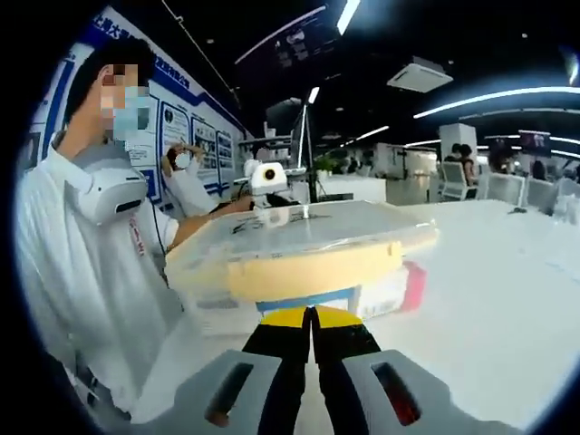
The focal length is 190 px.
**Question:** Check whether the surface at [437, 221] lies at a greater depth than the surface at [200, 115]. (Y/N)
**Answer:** N

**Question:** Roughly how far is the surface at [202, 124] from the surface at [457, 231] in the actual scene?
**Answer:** approximately 318.1 centimeters

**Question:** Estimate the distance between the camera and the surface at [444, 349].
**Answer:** approximately 10.8 centimeters

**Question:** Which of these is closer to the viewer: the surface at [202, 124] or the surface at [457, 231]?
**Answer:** the surface at [457, 231]

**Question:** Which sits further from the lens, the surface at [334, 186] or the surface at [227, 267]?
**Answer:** the surface at [334, 186]

